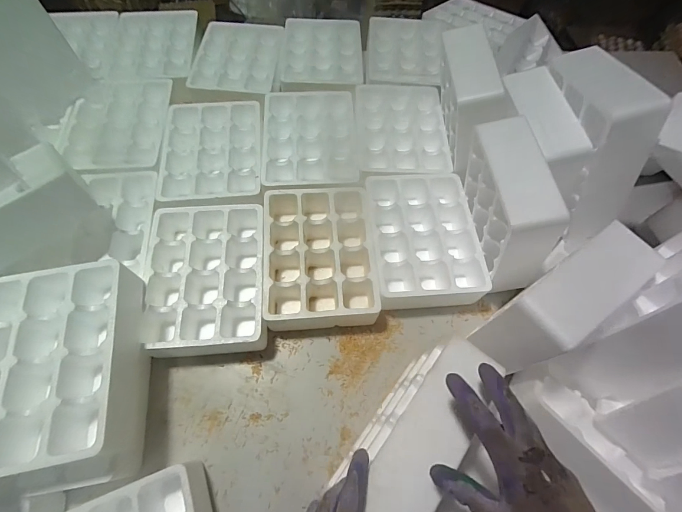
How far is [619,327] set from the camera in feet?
1.269

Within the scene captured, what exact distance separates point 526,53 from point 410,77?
0.257 metres

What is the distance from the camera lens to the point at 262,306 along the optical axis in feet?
1.753

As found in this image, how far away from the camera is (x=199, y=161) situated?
665 millimetres

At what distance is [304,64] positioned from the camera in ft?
2.621

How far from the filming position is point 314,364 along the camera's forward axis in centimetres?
57.0

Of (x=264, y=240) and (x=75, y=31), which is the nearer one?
(x=264, y=240)

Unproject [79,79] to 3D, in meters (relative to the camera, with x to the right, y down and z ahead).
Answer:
(-0.524, -0.352, 0.697)

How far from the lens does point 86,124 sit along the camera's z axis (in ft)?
2.252

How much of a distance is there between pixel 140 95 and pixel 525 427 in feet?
2.772

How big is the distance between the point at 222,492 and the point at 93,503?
151mm

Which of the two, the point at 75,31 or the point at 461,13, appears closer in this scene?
the point at 75,31

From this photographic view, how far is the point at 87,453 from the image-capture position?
0.375 m

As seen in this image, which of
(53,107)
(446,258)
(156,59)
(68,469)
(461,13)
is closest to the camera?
(68,469)

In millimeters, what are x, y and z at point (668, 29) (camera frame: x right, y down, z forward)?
(1745, -1207, 1859)

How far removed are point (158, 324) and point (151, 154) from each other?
0.318 meters

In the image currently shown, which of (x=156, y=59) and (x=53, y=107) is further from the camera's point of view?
(x=156, y=59)

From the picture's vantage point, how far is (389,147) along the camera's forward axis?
0.705 m

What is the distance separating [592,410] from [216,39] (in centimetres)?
99.7

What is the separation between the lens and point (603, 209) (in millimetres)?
537

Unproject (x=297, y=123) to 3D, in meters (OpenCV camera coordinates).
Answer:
(-0.088, -0.269, 0.708)

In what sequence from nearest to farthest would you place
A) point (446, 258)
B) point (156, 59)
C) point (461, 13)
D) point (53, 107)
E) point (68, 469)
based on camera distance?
point (68, 469) < point (446, 258) < point (53, 107) < point (156, 59) < point (461, 13)

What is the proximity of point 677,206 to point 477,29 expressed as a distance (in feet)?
1.527
